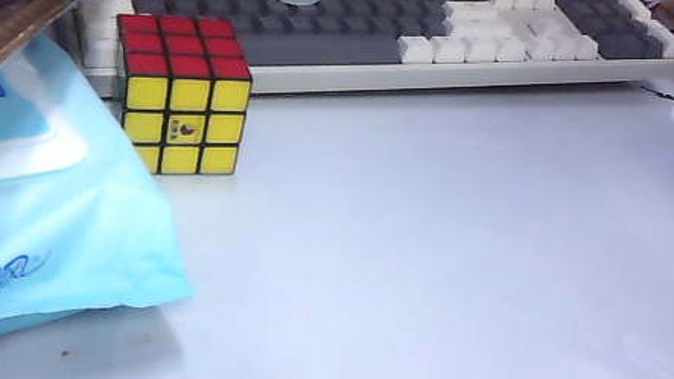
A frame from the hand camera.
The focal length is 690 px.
the colourful puzzle cube near (186, 79) how wide
Report lengths in cm. Digits only. 5.5
So how far away from us is the colourful puzzle cube near (186, 79) in this picture (cm)? Digits only. 29.5
